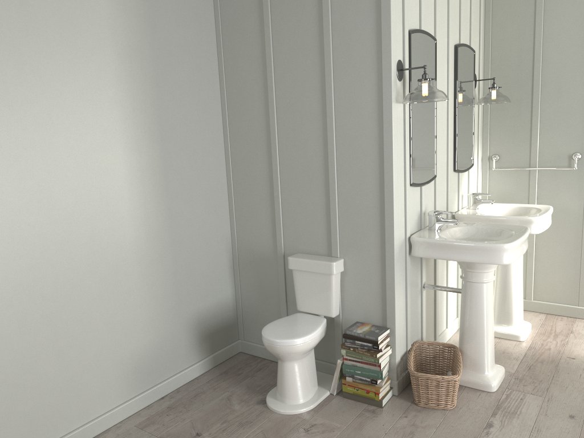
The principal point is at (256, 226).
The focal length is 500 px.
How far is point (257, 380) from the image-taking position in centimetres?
318

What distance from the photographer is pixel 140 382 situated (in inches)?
115

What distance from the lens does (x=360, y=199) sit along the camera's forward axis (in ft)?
9.25

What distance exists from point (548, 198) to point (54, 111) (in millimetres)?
3481

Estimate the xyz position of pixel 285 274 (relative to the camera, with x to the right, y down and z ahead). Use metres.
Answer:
(0.18, 0.31, 3.25)

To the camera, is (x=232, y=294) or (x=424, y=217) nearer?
(x=424, y=217)

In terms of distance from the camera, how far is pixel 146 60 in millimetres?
2807

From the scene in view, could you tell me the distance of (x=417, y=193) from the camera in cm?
297

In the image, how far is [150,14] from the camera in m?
2.81

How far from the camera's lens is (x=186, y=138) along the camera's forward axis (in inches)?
121

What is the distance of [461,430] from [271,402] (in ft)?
3.28

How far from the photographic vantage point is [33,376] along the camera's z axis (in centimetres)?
240

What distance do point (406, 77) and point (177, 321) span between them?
195 centimetres

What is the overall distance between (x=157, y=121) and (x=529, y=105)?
9.09 feet

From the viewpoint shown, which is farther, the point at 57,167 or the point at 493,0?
the point at 493,0

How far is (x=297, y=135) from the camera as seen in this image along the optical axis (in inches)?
118

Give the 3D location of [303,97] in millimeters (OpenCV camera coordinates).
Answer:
(270, -749, 2926)

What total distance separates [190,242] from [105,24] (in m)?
1.32

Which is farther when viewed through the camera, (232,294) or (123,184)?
(232,294)

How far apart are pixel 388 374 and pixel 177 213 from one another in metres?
1.56

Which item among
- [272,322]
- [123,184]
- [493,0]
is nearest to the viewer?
[123,184]

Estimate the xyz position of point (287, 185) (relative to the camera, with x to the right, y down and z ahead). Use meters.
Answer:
(0.19, -0.26, 3.11)

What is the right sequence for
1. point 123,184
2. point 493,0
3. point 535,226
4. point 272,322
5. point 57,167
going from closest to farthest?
point 57,167 < point 123,184 < point 272,322 < point 535,226 < point 493,0
